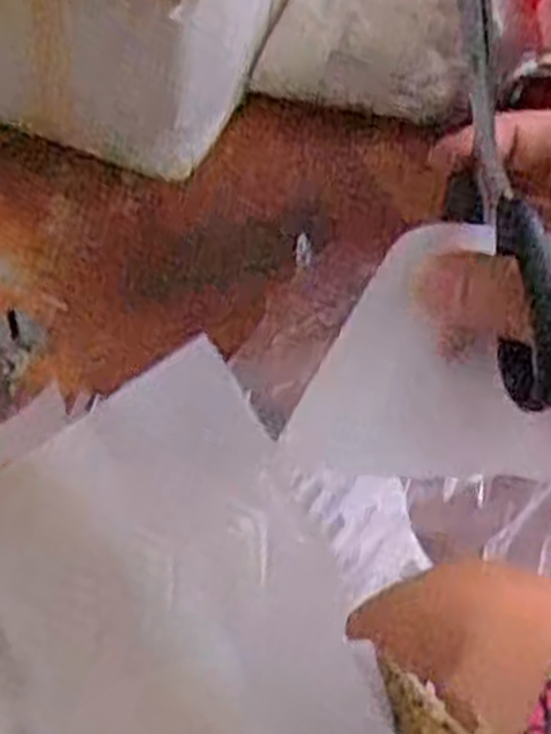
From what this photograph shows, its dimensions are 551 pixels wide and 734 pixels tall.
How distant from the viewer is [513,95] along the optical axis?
0.98 metres

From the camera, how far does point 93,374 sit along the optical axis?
866mm

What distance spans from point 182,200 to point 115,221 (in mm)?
85

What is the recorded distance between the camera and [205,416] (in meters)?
0.34

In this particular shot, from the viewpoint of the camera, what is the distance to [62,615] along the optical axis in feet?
1.33

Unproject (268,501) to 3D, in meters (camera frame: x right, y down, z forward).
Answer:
(-0.003, 0.045, 0.338)

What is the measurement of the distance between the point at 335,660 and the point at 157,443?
0.10m

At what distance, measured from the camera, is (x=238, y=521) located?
13.70 inches

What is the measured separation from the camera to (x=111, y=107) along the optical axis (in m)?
0.93

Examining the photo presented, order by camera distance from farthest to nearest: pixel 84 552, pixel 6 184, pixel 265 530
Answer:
pixel 6 184 > pixel 84 552 > pixel 265 530

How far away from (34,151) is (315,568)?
764 millimetres

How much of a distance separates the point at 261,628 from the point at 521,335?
5.72 inches

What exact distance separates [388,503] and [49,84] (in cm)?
72.8

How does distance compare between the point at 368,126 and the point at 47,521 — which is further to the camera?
the point at 368,126

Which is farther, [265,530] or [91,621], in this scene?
[91,621]

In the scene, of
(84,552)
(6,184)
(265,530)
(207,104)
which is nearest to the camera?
(265,530)

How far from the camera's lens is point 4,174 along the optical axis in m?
1.03

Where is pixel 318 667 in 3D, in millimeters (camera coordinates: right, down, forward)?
(15, 105, 357)

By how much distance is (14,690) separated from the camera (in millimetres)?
422

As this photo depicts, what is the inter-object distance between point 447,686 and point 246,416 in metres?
0.14

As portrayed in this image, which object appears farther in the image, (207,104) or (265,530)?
(207,104)

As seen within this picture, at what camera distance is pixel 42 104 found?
3.138ft

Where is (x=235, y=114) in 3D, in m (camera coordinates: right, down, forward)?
(-0.038, -0.242, 0.960)
